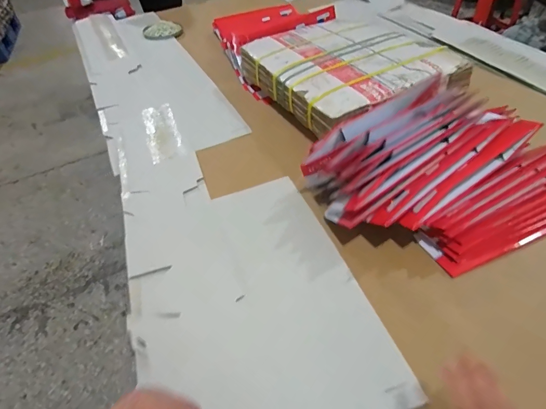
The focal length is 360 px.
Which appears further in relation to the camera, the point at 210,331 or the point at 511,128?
the point at 511,128

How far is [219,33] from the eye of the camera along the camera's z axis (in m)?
1.490

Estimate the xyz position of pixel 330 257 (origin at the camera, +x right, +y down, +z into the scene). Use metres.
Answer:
(0.104, 0.097, 0.660)

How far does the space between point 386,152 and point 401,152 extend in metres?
0.028

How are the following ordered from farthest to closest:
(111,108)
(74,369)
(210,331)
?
(74,369) → (111,108) → (210,331)

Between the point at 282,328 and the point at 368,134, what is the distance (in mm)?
396

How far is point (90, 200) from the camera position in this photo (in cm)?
198.7

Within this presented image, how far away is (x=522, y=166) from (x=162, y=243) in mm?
705

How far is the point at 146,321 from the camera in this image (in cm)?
56.2

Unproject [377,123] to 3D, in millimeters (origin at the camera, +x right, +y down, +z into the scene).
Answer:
(205, -159, 708)

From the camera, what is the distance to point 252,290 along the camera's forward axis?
2.024ft

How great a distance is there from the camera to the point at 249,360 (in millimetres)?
558

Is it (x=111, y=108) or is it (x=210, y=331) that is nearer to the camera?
(x=210, y=331)

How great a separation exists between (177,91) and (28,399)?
1.173 meters

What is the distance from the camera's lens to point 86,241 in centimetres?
175.5

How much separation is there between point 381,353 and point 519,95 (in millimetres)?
1088

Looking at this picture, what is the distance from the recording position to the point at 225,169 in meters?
0.962

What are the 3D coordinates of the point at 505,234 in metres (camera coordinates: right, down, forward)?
(0.410, 0.053, 0.637)

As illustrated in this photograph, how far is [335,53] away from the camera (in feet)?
3.308

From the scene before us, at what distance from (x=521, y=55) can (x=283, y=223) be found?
1041 millimetres

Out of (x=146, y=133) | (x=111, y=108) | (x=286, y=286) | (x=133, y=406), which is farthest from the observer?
(x=111, y=108)

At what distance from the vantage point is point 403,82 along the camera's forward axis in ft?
2.833
